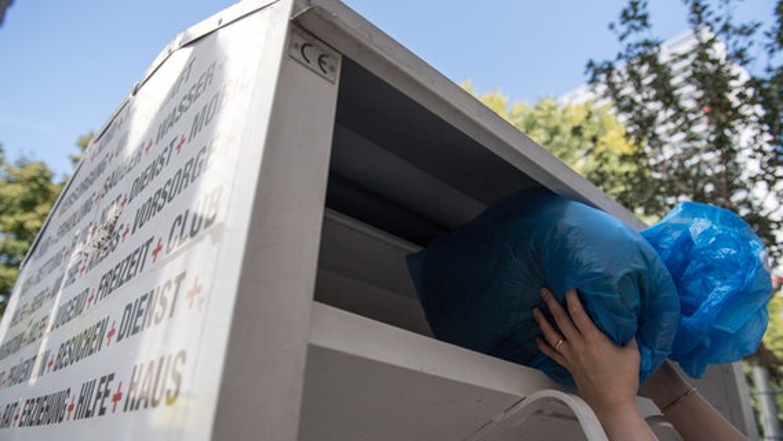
Along the camera's viewing axis, the ce marking is 36.2 inches out.
